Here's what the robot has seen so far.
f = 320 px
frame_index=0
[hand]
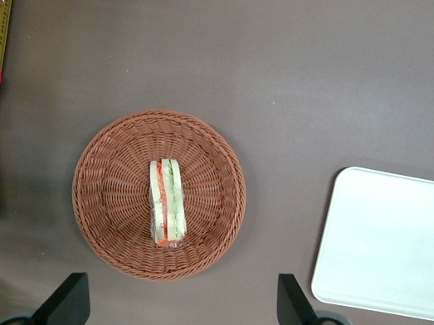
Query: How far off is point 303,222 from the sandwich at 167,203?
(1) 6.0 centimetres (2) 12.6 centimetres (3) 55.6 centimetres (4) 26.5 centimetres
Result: 4
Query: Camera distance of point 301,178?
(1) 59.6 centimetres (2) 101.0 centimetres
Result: 1
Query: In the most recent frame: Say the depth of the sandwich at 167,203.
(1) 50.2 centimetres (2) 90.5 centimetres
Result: 1
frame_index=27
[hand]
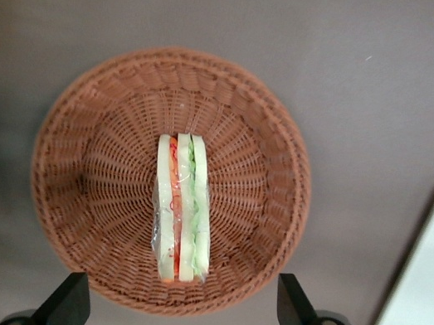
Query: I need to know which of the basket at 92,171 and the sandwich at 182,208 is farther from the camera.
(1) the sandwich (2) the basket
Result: 2
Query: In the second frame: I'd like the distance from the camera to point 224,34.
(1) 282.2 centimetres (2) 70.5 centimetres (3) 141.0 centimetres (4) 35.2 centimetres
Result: 4
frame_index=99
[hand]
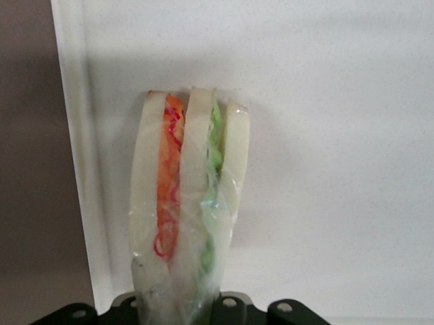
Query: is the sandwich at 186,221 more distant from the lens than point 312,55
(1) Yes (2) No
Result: 2
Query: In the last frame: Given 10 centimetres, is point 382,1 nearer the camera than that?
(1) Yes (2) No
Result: 2
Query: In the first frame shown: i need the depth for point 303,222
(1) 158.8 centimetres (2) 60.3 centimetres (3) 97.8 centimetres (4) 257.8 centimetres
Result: 2
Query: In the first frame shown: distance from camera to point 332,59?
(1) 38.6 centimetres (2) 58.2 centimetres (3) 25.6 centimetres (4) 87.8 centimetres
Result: 2
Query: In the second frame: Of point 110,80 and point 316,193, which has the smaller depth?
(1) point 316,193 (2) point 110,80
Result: 2
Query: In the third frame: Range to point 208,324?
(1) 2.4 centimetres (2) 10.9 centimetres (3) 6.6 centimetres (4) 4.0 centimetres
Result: 2
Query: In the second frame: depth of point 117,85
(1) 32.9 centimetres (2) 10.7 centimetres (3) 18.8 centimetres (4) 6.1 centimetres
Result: 1
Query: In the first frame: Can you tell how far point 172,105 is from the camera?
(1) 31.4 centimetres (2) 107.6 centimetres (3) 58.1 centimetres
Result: 3
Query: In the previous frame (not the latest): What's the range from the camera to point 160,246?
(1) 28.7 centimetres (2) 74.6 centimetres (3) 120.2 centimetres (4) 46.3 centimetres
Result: 1
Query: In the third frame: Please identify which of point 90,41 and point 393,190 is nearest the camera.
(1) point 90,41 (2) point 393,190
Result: 1
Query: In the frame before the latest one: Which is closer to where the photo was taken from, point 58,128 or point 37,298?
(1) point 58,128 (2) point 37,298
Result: 1
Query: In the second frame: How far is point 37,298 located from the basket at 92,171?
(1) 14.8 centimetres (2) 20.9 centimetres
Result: 2
